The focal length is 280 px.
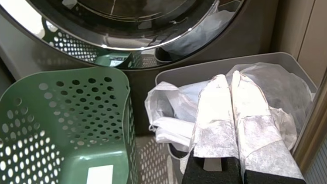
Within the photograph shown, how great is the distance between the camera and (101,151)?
890 mm

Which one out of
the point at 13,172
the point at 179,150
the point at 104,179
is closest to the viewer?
the point at 179,150

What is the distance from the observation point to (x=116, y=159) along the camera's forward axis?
87.5 centimetres

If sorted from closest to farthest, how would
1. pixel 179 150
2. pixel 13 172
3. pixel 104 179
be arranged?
pixel 179 150
pixel 13 172
pixel 104 179

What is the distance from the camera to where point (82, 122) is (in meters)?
0.831

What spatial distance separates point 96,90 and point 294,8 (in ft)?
1.742

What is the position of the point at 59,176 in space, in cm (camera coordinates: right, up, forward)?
(-28.6, -23.8, 83.7)

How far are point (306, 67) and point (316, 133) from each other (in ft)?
1.196

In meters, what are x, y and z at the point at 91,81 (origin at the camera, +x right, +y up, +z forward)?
(-0.177, 0.026, 0.743)

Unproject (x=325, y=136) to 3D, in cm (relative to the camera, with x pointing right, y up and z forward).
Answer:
(24.1, -6.6, 38.7)

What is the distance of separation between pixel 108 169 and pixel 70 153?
126 mm

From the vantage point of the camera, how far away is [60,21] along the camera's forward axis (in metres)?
0.628

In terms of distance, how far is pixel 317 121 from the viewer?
0.367 m

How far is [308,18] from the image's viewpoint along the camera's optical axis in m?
0.598

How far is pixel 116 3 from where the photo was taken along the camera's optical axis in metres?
0.608

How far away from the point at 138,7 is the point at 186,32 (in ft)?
0.379

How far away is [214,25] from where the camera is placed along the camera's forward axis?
63.1 centimetres

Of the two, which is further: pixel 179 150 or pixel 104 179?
pixel 104 179

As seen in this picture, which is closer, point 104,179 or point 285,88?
point 285,88

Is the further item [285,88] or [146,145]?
[146,145]

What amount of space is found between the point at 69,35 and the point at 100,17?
0.262 feet

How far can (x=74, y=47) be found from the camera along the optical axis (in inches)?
26.58

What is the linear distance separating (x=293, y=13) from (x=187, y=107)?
343mm
